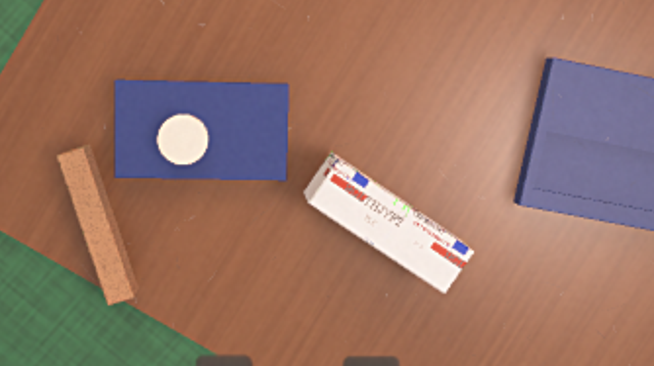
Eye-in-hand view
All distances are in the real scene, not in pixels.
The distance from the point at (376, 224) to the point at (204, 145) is 88 mm.
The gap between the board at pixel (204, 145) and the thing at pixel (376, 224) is 11 mm.
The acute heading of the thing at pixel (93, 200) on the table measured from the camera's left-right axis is 73°.
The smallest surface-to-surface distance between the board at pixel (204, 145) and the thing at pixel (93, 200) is 7 mm.
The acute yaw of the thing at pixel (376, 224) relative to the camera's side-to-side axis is 35°.
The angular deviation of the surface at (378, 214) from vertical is 90°.
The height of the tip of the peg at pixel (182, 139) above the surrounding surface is 7 mm.
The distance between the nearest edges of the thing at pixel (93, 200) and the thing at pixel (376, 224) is 92 mm.
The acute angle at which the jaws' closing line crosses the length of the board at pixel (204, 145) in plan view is 1°.
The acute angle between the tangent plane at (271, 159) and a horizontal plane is 0°.
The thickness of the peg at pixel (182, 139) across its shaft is 23 mm.
